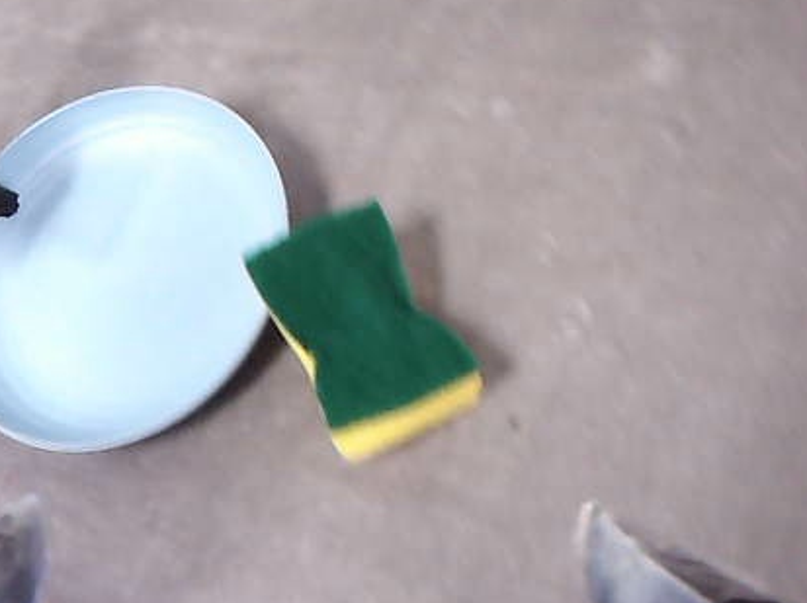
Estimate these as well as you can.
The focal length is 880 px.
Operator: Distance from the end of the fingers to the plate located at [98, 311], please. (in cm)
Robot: 37.7 cm in a straight line.
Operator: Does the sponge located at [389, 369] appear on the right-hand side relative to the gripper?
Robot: Yep
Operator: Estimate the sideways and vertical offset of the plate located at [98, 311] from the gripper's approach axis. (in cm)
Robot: To line the gripper up with the plate located at [98, 311] in its own frame, it should move 11.8 cm to the left and 7.6 cm down.
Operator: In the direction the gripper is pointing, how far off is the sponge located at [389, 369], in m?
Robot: About 0.232 m, forward only.
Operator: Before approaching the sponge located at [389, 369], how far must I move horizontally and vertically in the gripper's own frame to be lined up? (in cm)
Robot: Go 3.0 cm to the right and 6.3 cm down.
